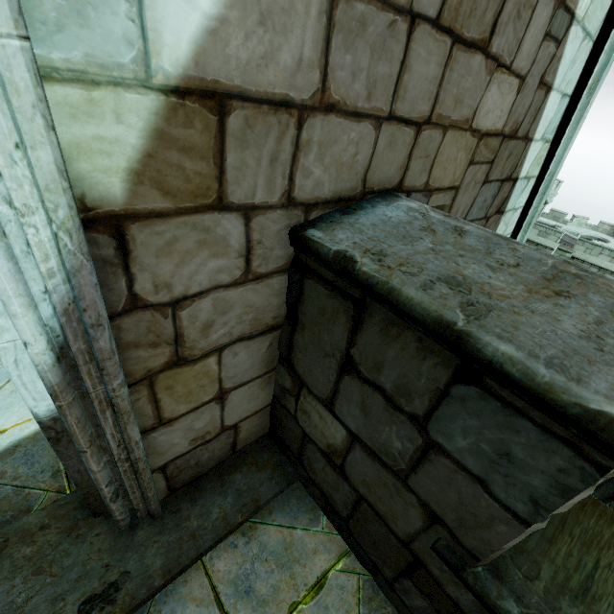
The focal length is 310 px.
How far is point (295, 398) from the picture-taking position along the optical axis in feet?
5.69

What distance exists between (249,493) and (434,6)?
2550 mm

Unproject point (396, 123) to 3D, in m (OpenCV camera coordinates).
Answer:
(0.41, -0.83, 1.39)

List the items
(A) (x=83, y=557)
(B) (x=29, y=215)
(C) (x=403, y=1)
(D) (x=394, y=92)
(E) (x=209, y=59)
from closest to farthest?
1. (B) (x=29, y=215)
2. (E) (x=209, y=59)
3. (C) (x=403, y=1)
4. (D) (x=394, y=92)
5. (A) (x=83, y=557)

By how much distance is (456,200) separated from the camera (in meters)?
2.19

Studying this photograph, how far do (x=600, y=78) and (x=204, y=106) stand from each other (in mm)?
3411

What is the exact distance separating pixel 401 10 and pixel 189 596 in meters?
2.68

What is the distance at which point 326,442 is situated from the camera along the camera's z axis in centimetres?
164

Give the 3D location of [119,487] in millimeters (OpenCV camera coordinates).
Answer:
(-909, 876, 1487)

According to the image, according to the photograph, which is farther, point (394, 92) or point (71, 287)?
point (394, 92)

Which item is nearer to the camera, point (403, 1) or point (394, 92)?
point (403, 1)

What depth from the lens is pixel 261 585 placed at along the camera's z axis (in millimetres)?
1592

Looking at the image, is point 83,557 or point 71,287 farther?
point 83,557

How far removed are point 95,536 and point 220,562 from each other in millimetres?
664

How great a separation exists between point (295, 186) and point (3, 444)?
7.95 ft

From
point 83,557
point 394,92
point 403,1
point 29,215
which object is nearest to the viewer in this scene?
point 29,215

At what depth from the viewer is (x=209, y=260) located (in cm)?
113

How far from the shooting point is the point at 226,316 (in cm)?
133

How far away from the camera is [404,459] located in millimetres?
1220

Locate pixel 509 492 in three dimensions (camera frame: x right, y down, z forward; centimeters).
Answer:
(61, 56, 92)

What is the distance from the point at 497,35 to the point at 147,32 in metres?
1.70

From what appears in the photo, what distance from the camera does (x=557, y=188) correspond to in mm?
31859

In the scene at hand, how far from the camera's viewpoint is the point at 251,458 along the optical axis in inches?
81.1
